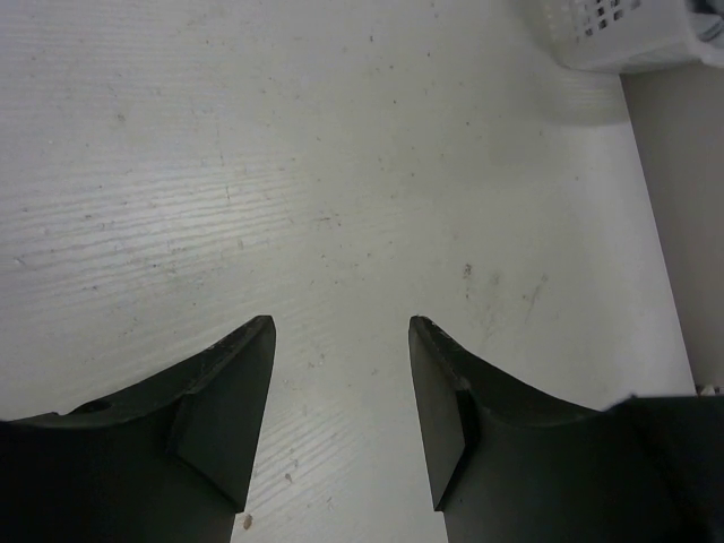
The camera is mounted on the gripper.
The depth gap between the spot at pixel (641,415) and the farther spot at pixel (158,145) is 15.0cm.
The distance between the lens and the basket at (611,28) is 37.8cm.
The camera depth at the spot at pixel (709,378) is 58.3cm.
A straight line from the basket at (611,28) to the spot at pixel (135,93) would be 39.6cm long.
The spot at pixel (50,263) has a depth from the camera of 15.7cm.
Seen from the camera, the spot at pixel (87,192) lies at a depth of 16.7cm.
